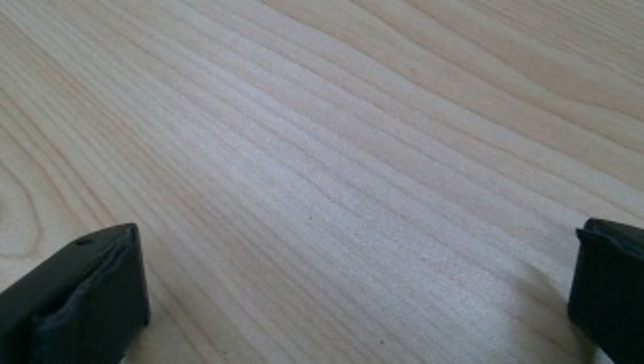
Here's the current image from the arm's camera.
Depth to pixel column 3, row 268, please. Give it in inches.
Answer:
The distance between the lens and pixel column 3, row 268 is 4.4 in.
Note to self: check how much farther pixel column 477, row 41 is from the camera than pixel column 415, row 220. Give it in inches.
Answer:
Along the depth axis, pixel column 477, row 41 lies beyond pixel column 415, row 220 by 1.2 in.
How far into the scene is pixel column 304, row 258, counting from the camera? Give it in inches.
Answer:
Pixel column 304, row 258 is at a depth of 4.5 in.
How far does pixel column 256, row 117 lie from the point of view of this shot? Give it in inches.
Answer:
In this image, the depth of pixel column 256, row 117 is roughly 5.3 in.
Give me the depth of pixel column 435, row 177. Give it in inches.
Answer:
The camera is separated from pixel column 435, row 177 by 4.9 in.
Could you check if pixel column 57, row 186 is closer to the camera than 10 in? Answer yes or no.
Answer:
yes
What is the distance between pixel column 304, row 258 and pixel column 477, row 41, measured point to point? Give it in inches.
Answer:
The segment joining pixel column 304, row 258 and pixel column 477, row 41 has a length of 3.7 in.
